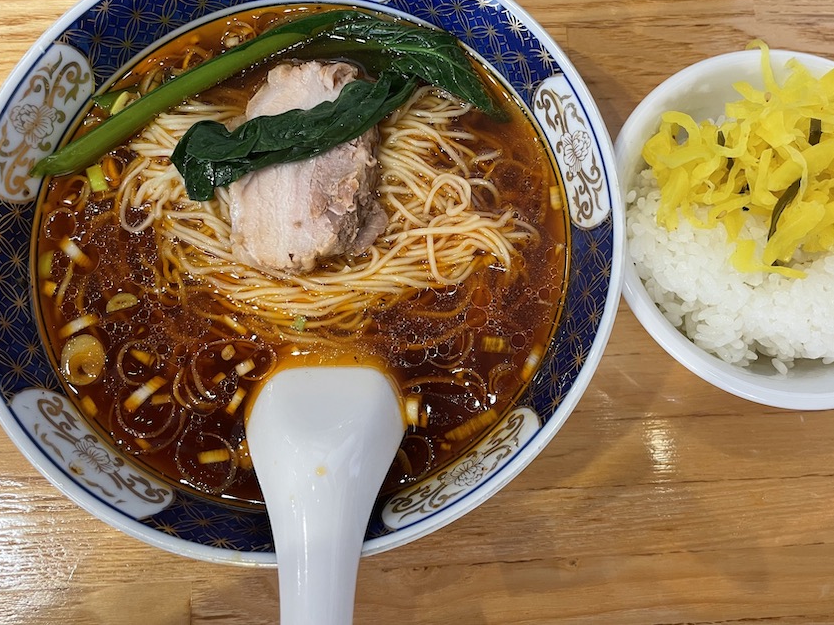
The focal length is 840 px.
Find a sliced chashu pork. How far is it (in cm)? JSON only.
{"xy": [306, 186], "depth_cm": 26.2}
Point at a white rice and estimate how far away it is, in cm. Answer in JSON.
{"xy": [771, 300], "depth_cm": 26.7}
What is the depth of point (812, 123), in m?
0.263
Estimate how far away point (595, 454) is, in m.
0.276
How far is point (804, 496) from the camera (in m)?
0.279
